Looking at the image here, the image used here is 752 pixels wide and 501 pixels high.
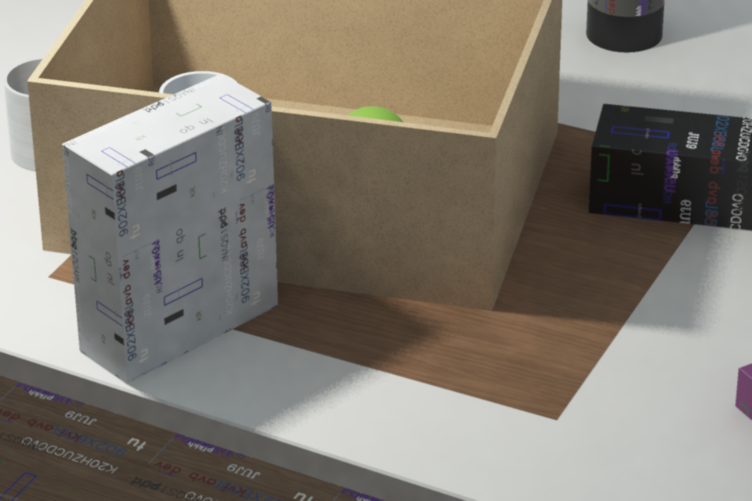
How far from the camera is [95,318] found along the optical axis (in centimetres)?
212.2

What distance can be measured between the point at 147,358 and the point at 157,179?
163mm

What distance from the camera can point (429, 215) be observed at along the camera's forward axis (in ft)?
7.125

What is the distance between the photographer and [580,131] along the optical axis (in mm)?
2454

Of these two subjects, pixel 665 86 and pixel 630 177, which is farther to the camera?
pixel 665 86

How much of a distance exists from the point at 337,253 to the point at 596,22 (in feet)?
1.621

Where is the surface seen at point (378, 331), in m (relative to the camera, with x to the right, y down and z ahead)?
(0.002, 0.067, 2.185)

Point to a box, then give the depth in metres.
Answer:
[171, 225], 2.085 metres

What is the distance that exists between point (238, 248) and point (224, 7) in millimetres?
381

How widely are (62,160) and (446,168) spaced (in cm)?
33.6

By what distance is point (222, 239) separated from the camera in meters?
2.133

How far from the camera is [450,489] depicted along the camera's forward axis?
6.596 ft

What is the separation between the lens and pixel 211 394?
6.934ft

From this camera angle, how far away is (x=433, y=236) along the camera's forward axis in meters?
2.182

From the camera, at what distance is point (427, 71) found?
2442 millimetres

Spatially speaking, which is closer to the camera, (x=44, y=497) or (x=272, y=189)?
(x=272, y=189)

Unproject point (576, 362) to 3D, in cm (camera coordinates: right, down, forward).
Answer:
(16.4, 9.1, 214.8)
